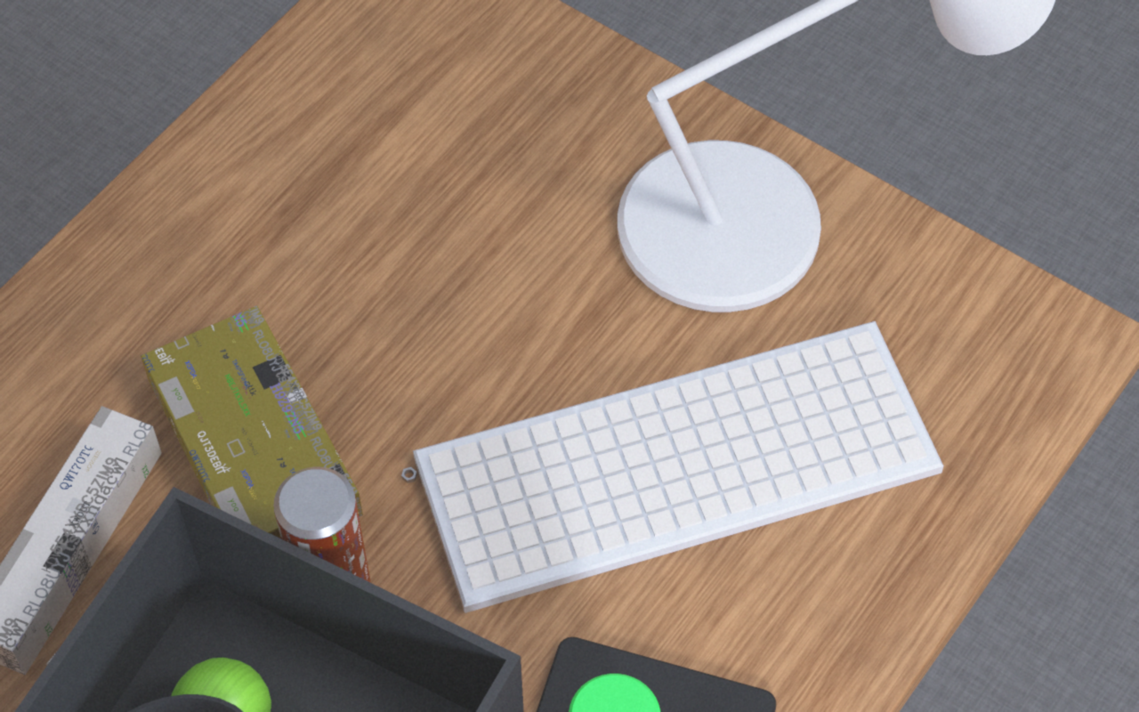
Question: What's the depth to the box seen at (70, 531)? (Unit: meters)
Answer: roughly 1.52 metres

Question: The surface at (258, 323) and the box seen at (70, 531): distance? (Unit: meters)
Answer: roughly 0.21 metres

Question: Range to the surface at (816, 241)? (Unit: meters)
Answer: roughly 1.68 metres

